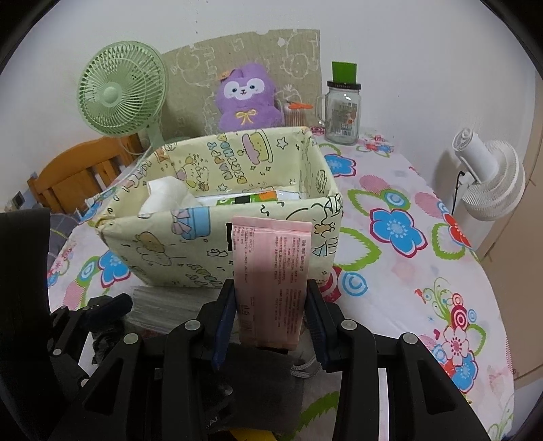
Input: the depth at the spot at x=243, y=211?
Output: 12.2 cm
Input: Depth ordering question: the spot at x=381, y=235 in front of the spot at x=419, y=311 relative to the camera?
Output: no
Input: What distance separates the spot at x=127, y=157 from the camera?
Output: 52.4 cm
Input: Which of the spot at x=116, y=151 or the spot at x=311, y=274 is the shorter distance from the camera?
Output: the spot at x=311, y=274
